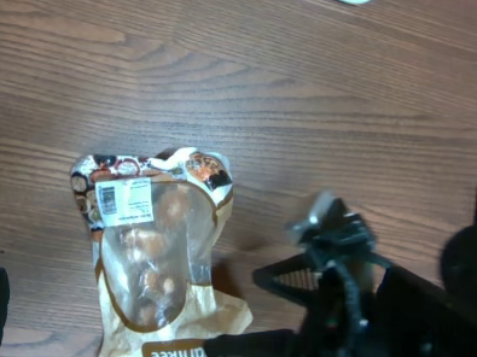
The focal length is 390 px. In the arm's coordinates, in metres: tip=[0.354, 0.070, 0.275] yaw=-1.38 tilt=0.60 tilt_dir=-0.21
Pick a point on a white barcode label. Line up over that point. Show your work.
White barcode label: pixel (123, 195)
Spot straight below the gripper: (111, 209)
Gap right in the picture ≈ 0.009 m
Gap up in the picture ≈ 0.011 m
Picture right, in the arm's axes = (cos(yaw), sin(yaw)) = (cos(-1.38), sin(-1.38)) = (0.190, -0.982)
Picture up, in the arm's axes = (-sin(yaw), cos(yaw)) = (0.982, 0.190)
Move = gap right × picture right + gap up × picture up = 0.009 × (0.190, -0.982) + 0.011 × (0.982, 0.190) = (0.013, -0.007) m
Goal = tip + move = (0.354, 0.070) + (0.013, -0.007) = (0.367, 0.063) m
Distance to move = √(0.013² + (-0.007)²) = 0.015 m
Lined up before moving (within 0.02 m)? 0.015 < 0.02, so yes
